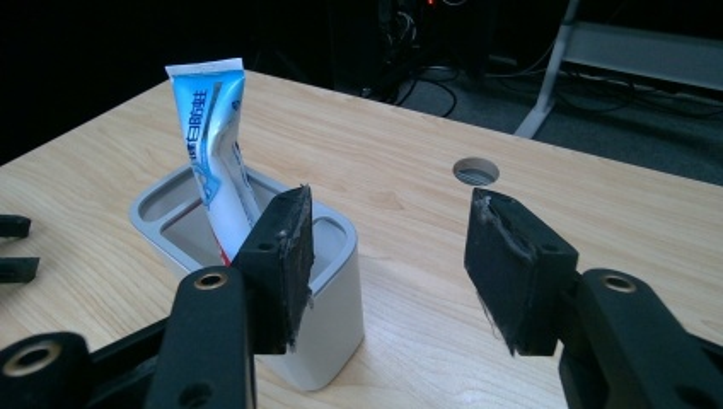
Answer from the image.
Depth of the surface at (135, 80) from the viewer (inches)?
41.9
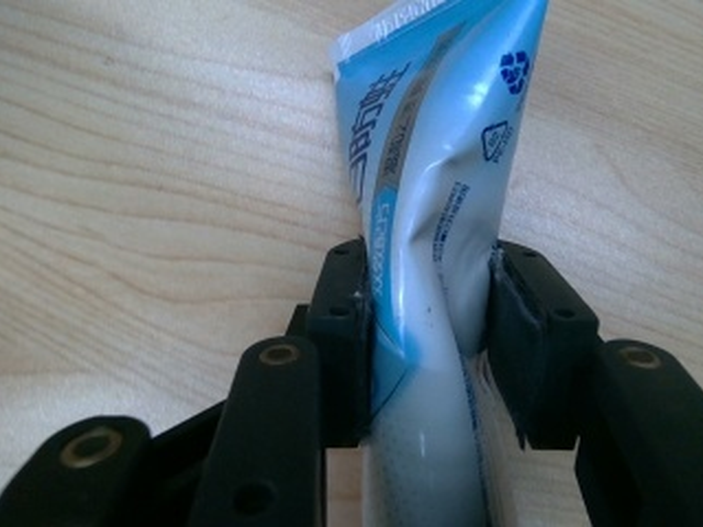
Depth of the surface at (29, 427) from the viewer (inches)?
4.6
